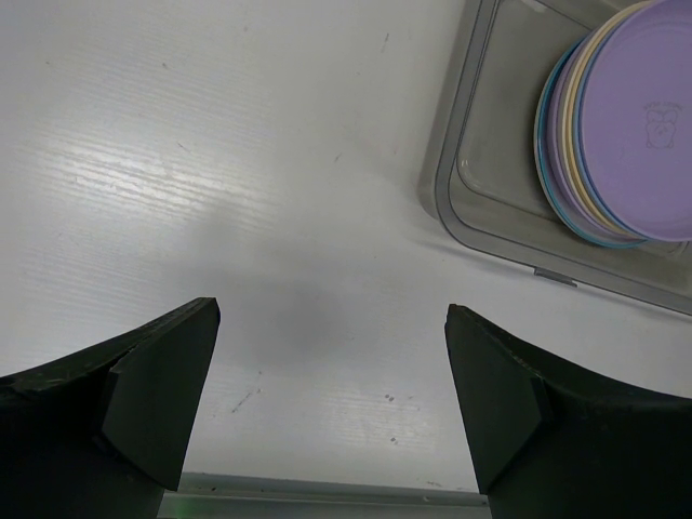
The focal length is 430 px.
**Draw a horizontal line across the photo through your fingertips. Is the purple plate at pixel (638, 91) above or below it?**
Above.

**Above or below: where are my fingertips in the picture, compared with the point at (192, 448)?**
Above.

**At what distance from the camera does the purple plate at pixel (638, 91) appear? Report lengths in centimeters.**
35.7 centimeters.

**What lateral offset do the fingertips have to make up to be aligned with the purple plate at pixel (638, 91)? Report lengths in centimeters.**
25.2 centimeters to the right.

